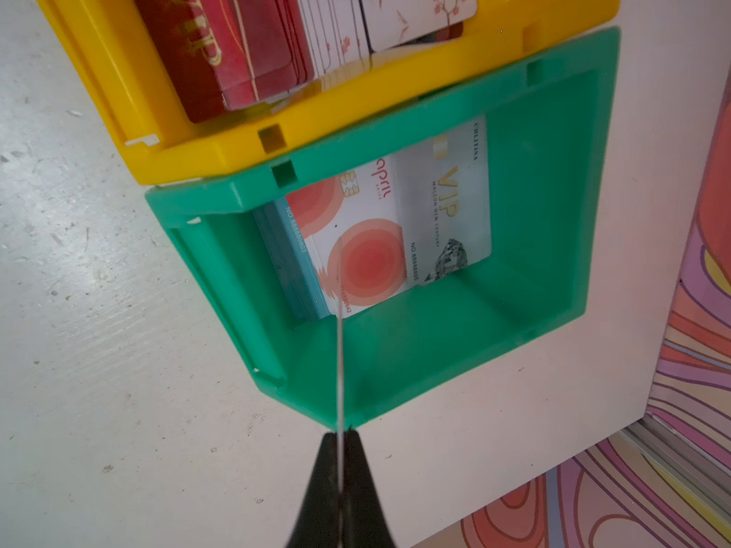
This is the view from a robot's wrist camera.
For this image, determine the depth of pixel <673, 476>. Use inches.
approx. 17.5 inches
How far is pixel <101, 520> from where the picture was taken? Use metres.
approx. 0.223 metres
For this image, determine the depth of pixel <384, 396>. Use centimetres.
approx. 15.1 centimetres
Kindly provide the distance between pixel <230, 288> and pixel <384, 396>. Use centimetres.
approx. 8.9 centimetres
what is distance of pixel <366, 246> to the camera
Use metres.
approx. 0.182 metres
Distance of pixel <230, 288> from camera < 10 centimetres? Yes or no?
no
